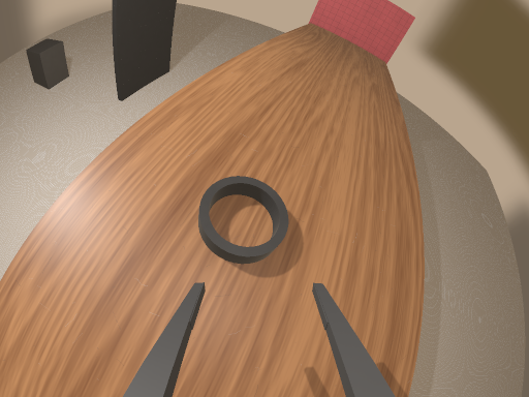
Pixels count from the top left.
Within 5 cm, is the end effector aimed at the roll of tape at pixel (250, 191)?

Yes

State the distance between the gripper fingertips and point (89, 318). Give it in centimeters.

17.7

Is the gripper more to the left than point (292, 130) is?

Yes

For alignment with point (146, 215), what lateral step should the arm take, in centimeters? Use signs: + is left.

+12.3

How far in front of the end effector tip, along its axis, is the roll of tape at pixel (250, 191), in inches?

6.4

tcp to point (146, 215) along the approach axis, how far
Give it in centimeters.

11.5

